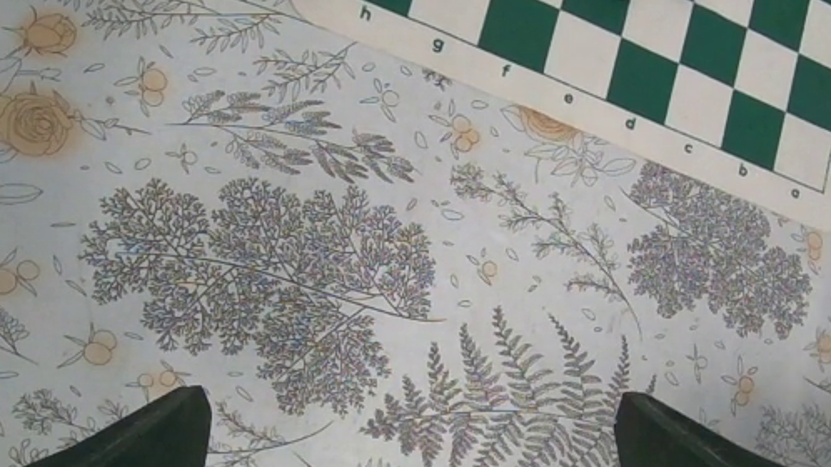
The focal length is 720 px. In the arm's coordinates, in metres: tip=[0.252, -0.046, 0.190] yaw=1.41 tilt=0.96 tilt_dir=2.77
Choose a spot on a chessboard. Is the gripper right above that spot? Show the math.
Chessboard: pixel (720, 80)
Where the gripper would land: (304, 379)
Error right in the image: about 0.226 m
Error up in the image: about 0.163 m
Image right, in the arm's axes = (cos(yaw), sin(yaw)) = (cos(1.41), sin(1.41)) = (0.160, 0.987)
Image up, in the arm's axes = (-sin(yaw), cos(yaw)) = (-0.987, 0.160)
Move = error right * image right + error up * image up = 0.226 * (0.160, 0.987) + 0.163 * (-0.987, 0.160) = (-0.125, 0.249) m
Goal = tip + move = (0.252, -0.046) + (-0.125, 0.249) = (0.127, 0.203) m
Length of the move = sqrt((-0.125)^2 + 0.249^2) = 0.279 m
Lined up (within 0.02 m)? 0.279 >= 0.02, so no
